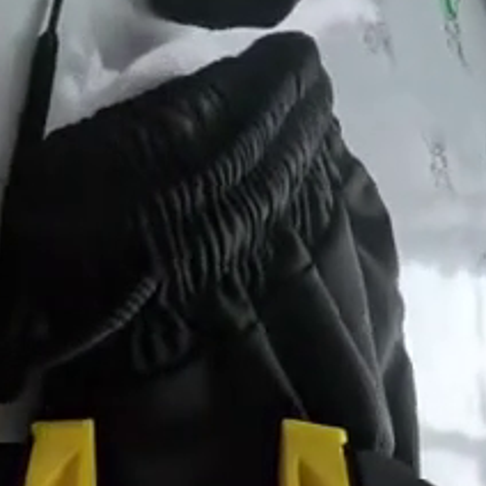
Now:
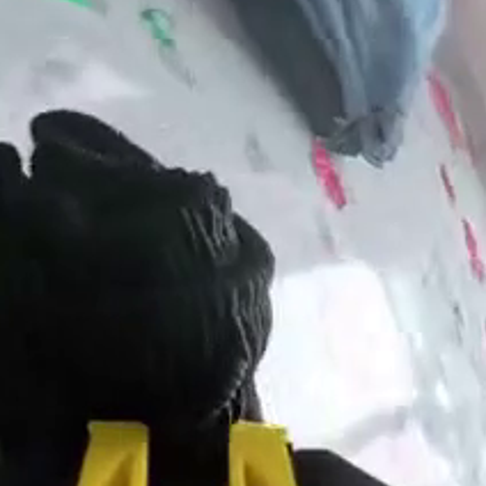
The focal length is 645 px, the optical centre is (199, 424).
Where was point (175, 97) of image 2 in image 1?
[447, 69]
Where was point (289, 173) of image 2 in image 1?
out of view
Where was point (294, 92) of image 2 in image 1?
out of view
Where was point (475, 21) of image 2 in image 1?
out of view
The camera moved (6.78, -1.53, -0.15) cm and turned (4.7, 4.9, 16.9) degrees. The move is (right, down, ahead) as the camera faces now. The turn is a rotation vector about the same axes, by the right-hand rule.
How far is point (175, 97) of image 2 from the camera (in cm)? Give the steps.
Match in image 1: (447, 69)
Lens distortion: too large to triangulate
Depth by eye ~ 34.7 cm
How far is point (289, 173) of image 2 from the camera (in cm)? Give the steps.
Match in image 1: out of view, so can't triangulate
Depth by eye ~ 45.7 cm
